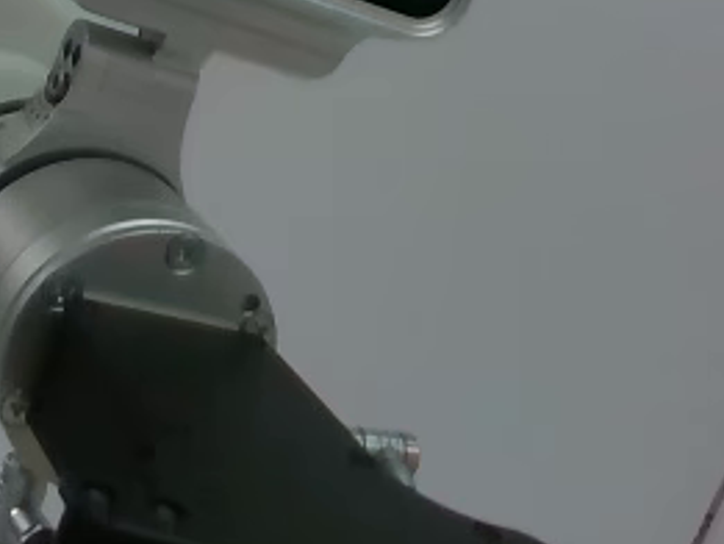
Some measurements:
1. Distance from pixel (181, 248) to pixel (586, 451)? Use cm. Round it. Just the number.
52
2. Compute the depth of pixel (564, 459) in camera coordinates. Use cm. Round it. Just the number.
84
3. is pixel (242, 301) behind pixel (586, 451) depth-wise
Return a boolean.
false
4. Which is the more faraway one, pixel (642, 165) or pixel (181, 248)?
pixel (642, 165)
5. Estimate, in the real 3D scene, the distance from pixel (564, 459) to pixel (619, 334). Use cm. Round it. Just the number.
7
6. Pixel (597, 106) — depth? Use cm. Round it. Just the number.
81
7. I want to know how far pixel (619, 334) is from the camera. Use cm. Round it. Just the number.
84
